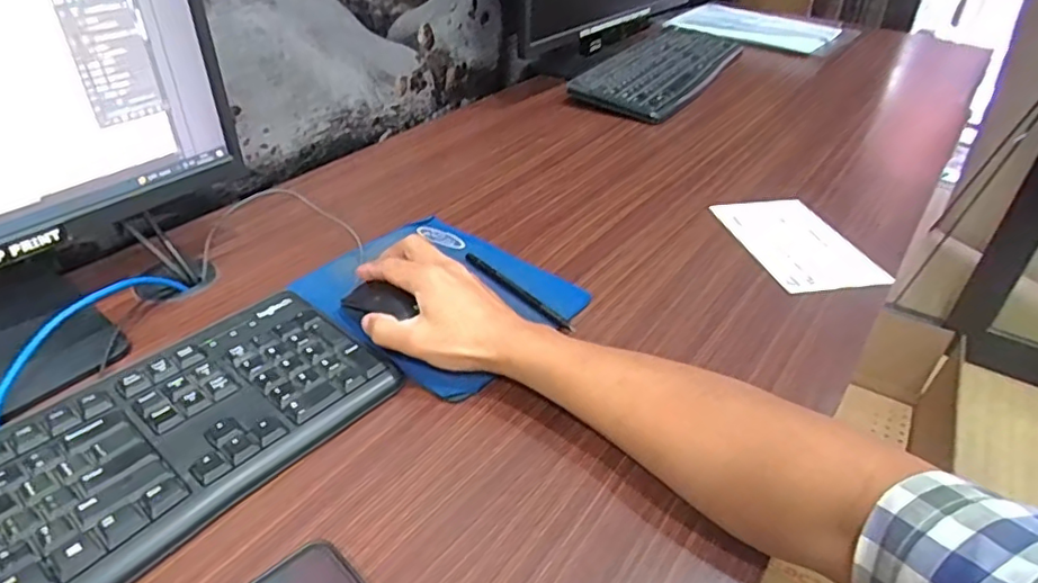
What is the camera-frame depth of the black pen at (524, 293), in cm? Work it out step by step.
Edges: (465, 255), (573, 330)
Actual size across the view: about 11.4 cm
Size in the image = sqrt((573 - 465)^2 + (330 - 255)^2) = 131 px
Focal length: about 640 px
Distance from the camera = focal length * actual size / size in the image = 640 * 11.4 / 131 = 55.7 cm
